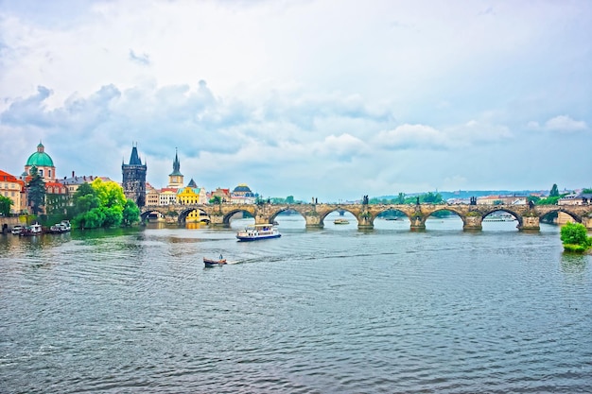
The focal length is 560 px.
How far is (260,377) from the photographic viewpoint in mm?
21531

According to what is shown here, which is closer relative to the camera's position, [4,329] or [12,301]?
[4,329]

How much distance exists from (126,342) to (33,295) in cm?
1384

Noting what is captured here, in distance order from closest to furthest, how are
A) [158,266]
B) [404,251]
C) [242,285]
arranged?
1. [242,285]
2. [158,266]
3. [404,251]

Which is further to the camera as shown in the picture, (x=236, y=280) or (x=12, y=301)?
(x=236, y=280)

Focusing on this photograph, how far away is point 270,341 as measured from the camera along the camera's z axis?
85.3 feet

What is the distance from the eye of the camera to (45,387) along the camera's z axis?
812 inches

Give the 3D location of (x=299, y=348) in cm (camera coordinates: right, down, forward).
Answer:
(15, 672, 2500)

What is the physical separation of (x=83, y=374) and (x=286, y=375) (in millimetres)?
7864

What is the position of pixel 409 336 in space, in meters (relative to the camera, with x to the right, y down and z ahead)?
(5.37, 6.65, 26.77)

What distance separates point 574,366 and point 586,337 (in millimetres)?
4529

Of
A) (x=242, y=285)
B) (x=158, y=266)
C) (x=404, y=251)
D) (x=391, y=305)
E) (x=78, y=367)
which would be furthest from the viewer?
(x=404, y=251)

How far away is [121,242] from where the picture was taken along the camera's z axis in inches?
2948

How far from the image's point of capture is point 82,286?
39.7m

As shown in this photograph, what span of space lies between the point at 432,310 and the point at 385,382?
38.1 ft

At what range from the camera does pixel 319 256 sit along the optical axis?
5922 centimetres

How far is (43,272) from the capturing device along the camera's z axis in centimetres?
4594

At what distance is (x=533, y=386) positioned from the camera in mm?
20781

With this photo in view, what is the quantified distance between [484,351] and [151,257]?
40491mm

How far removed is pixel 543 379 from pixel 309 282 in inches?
875

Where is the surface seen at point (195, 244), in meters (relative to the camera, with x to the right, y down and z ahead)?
(-13.34, 6.26, 74.62)

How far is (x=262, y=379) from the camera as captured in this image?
21344 millimetres

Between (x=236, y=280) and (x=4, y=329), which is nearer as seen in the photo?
(x=4, y=329)
